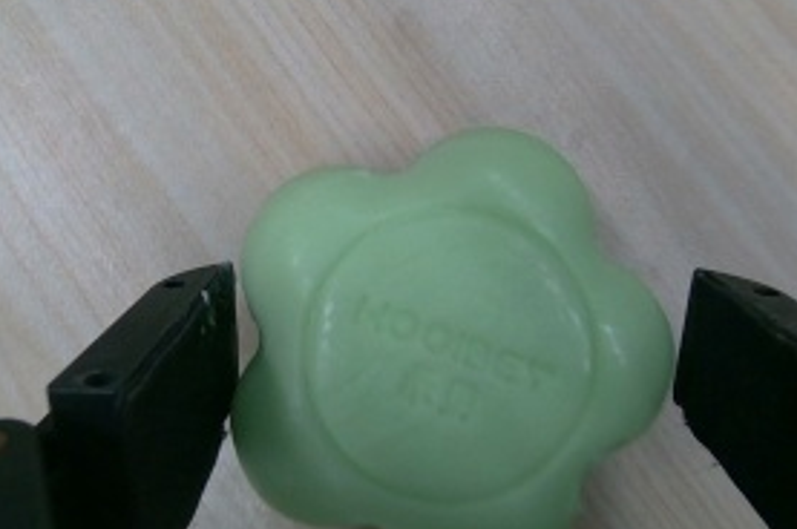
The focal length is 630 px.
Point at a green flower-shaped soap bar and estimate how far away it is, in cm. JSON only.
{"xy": [458, 372], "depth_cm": 8.3}
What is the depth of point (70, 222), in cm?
11.6
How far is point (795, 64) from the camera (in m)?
0.120
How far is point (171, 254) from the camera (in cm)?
11.6
